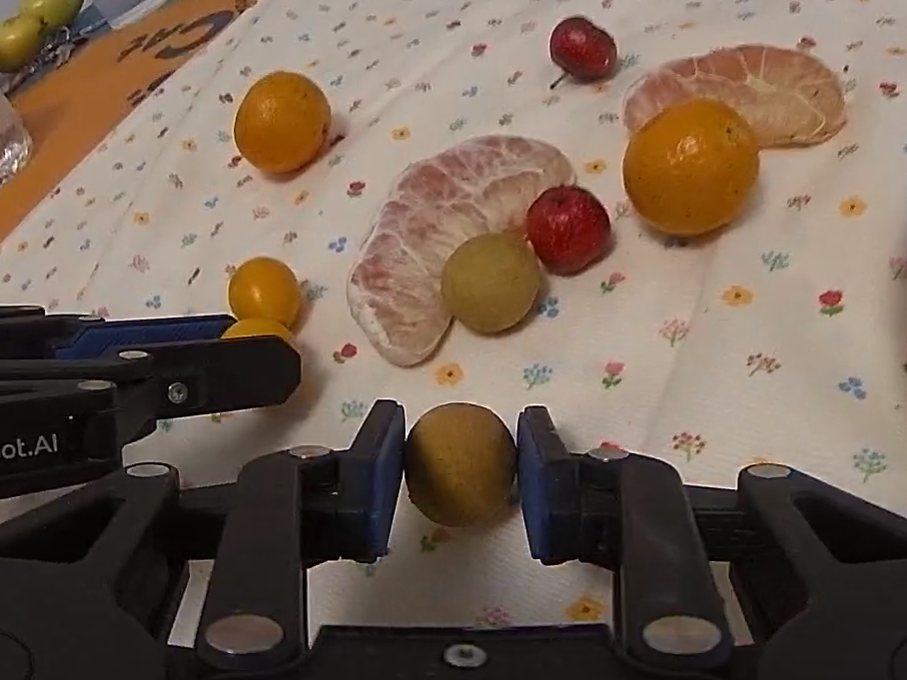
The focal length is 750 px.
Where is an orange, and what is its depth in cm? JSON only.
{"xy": [690, 166], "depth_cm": 18.9}
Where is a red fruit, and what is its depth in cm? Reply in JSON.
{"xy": [568, 225], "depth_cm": 20.5}
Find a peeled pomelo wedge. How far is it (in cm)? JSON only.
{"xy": [473, 189], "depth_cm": 23.2}
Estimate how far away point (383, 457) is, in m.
0.111
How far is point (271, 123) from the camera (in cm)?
28.6
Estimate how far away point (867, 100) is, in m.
0.218
